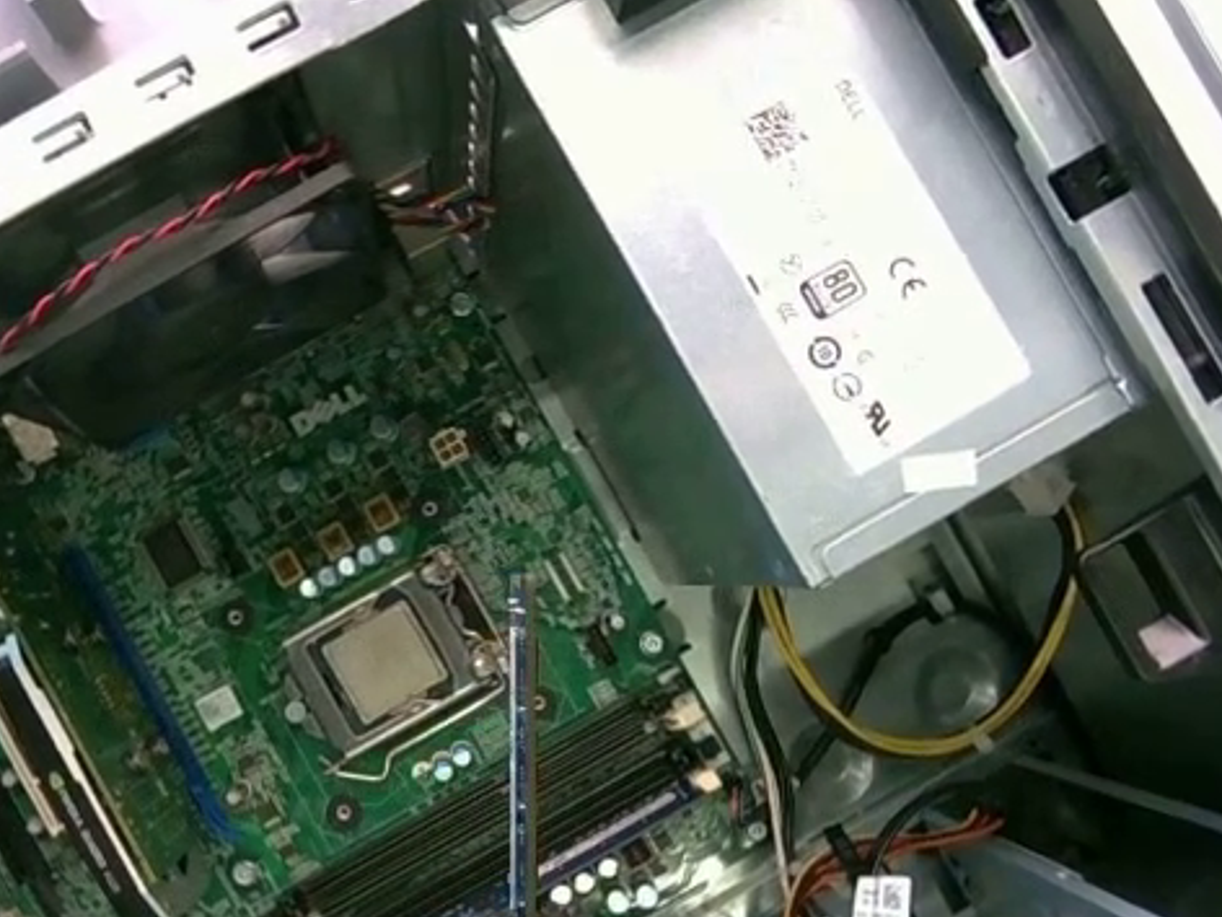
Query: what is distance of the processor socket at 402,659 to the camera
Answer in centimetres. Leave out the unit.
Result: 34.2
Query: need width of the processor socket at 402,659
Answer in centimetres. Leave out the unit.
Result: 6.6
